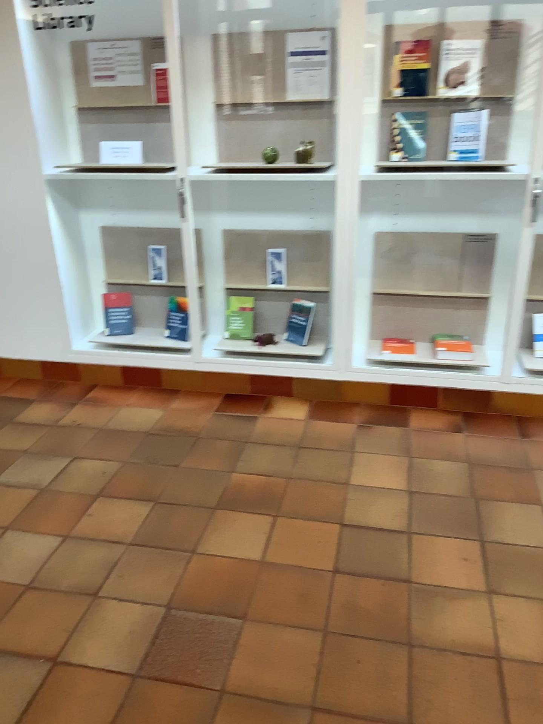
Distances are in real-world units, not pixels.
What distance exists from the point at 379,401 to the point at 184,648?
5.60 ft

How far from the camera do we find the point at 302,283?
337cm

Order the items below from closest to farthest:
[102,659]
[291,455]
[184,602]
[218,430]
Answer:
[102,659] < [184,602] < [291,455] < [218,430]

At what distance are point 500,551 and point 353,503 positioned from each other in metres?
0.56

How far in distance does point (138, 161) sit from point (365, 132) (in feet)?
3.88

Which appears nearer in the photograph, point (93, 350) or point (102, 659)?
point (102, 659)

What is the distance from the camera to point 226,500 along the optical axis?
7.89 ft

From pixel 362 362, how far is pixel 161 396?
3.62 ft

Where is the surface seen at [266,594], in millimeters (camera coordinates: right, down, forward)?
(-14, 773, 1938)

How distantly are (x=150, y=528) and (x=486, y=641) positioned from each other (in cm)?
120

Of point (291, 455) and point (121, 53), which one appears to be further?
point (121, 53)

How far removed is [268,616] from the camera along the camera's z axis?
6.08ft

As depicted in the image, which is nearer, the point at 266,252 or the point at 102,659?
the point at 102,659

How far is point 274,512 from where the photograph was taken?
233cm

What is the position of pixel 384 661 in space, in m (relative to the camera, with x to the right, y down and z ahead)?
(0.32, 0.87, 1.70)

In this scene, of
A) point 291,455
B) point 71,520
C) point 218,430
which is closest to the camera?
point 71,520

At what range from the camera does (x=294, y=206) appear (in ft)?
10.6

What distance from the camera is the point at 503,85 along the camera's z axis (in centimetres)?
281

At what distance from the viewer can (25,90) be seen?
3064mm

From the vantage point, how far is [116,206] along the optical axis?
3.42 metres

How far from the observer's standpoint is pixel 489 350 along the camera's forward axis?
3.17 metres

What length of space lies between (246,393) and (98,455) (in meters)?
0.87

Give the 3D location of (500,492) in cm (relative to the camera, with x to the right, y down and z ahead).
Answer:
(93, 55, 242)
